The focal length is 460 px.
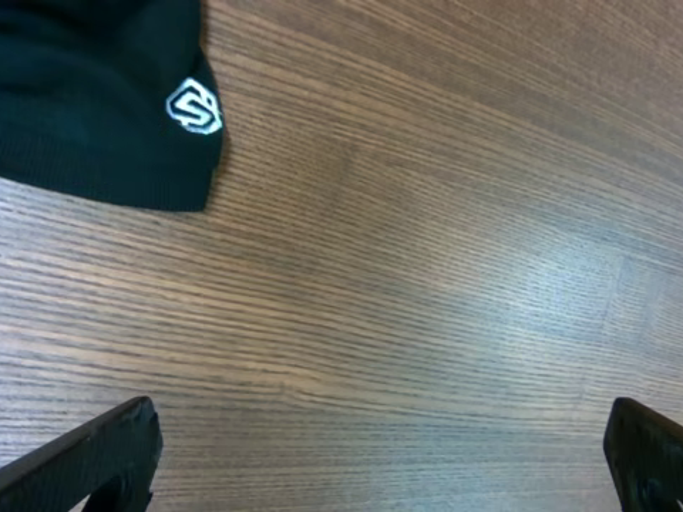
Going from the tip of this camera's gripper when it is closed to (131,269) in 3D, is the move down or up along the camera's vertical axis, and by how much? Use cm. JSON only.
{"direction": "up", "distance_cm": 3.0}

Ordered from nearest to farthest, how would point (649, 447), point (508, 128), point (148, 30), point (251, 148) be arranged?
point (649, 447), point (148, 30), point (251, 148), point (508, 128)

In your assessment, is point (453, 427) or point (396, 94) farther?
point (453, 427)

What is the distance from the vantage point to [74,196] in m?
0.14

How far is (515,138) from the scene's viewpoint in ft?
0.65

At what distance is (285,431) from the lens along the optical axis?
18.0 centimetres

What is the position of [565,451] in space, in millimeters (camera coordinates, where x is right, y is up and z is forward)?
(121, -106, 238)

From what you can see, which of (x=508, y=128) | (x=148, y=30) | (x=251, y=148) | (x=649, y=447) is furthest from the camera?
(x=508, y=128)

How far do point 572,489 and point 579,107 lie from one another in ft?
0.68

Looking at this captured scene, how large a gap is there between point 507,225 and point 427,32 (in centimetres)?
8.8

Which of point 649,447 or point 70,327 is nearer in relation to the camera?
point 649,447

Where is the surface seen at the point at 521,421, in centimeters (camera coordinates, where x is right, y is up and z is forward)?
(9.0, -8.3, 22.3)

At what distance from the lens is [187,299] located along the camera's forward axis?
0.16m

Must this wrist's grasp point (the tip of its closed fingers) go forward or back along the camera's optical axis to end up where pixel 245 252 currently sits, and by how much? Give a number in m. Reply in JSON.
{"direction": "forward", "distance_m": 0.071}

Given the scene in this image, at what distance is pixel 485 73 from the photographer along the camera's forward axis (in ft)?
0.62

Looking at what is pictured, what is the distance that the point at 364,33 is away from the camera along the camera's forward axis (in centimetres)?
16.9

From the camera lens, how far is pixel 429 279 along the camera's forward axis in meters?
0.19

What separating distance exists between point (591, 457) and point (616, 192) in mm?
148

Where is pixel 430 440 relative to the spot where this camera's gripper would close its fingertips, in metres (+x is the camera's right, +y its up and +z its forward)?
(0.032, -0.049, 0.110)

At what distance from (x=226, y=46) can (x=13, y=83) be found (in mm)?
59

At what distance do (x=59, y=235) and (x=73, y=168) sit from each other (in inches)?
0.85

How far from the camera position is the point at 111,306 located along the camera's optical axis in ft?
0.50

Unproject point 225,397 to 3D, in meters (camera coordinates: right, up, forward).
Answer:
(-0.041, -0.051, 0.170)

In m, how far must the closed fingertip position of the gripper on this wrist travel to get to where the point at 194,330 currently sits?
0.09

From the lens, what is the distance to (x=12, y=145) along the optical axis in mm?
134

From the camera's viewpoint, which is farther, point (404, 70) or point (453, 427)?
point (453, 427)

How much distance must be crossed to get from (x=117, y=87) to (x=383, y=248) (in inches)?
4.05
